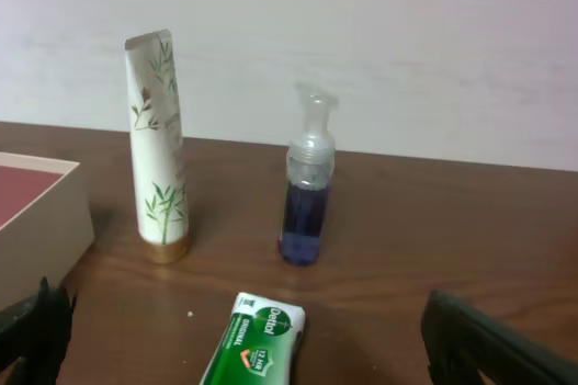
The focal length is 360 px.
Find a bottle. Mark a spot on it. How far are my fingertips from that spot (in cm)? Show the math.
Where the fingertips would meet: at (244, 316), depth ≈ 9.5 cm
Bottle: at (310, 150), depth ≈ 31.4 cm
Forward = object depth - fingertip depth = 31.4 - 9.5 = 21.9 cm
Right of the fingertips ≈ 5.8 cm
Down from the fingertips ≈ -6.6 cm
Straight-line distance = √(forward² + right² + down²) = √(21.9² + 5.8² + (-6.6)²) = 23.6 cm
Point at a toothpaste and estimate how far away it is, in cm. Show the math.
Pixel: (260, 341)
Opposite edges: (221, 338), (291, 356)
Size in pixels = √((291 - 221)² + (356 - 338)²) = 72 px
Physical size ≈ 5.0 cm
Depth = focal length × physical size / size in pixels = 360 × 5.0 / 72 = 25.0 cm
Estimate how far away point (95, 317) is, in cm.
29.0
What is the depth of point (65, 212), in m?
0.315
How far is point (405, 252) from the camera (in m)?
0.385
